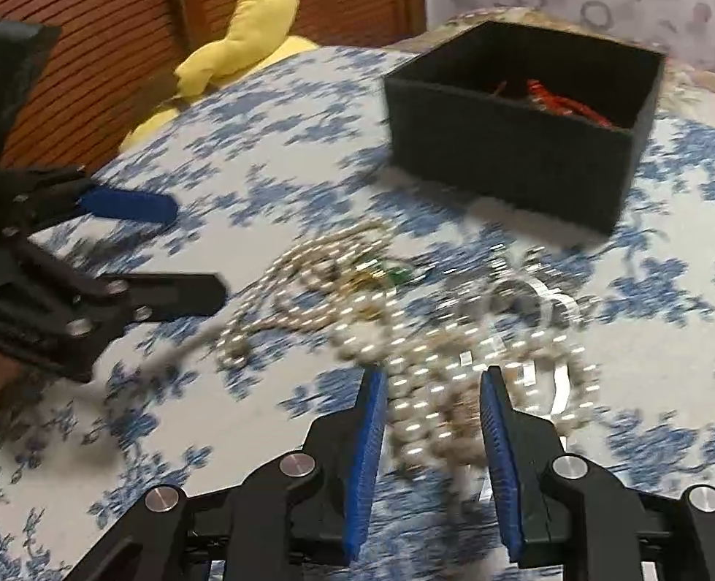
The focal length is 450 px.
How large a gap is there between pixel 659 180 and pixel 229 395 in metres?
0.243

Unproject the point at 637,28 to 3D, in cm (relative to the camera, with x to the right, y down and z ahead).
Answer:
(118.6, -116.1, 144.8)

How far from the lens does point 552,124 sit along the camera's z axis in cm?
16.5

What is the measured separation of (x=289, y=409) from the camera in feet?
0.527

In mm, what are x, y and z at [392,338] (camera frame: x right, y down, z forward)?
(13, 18, 170)

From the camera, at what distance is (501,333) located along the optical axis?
164mm

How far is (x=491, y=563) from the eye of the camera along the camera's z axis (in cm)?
11.1

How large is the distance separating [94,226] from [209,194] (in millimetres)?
96

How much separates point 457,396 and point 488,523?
0.044 meters

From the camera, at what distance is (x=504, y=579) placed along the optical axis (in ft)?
0.349

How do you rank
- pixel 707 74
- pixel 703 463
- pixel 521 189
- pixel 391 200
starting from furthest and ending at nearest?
1. pixel 707 74
2. pixel 391 200
3. pixel 521 189
4. pixel 703 463

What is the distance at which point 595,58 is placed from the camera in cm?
22.9

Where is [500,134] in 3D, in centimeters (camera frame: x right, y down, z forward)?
(6.3, -7.0, 18.7)

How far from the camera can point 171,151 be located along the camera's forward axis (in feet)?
1.081

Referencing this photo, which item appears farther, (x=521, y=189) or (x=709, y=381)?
(x=521, y=189)

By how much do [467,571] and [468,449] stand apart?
40 millimetres

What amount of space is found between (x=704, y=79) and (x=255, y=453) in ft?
4.515

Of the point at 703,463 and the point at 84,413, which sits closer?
the point at 703,463

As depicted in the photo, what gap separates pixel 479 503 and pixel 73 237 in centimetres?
30.5

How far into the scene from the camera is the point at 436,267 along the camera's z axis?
0.633 feet

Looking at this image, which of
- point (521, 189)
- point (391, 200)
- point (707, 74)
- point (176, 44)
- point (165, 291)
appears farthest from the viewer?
point (707, 74)

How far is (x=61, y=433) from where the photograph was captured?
16.9cm

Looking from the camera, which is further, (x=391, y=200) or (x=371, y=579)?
(x=391, y=200)
